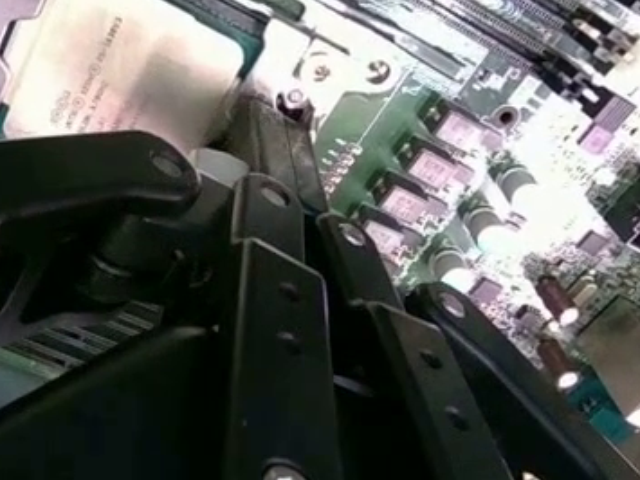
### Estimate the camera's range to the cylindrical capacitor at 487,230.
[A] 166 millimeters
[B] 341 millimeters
[A]

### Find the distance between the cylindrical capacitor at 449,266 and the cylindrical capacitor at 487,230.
14 millimeters

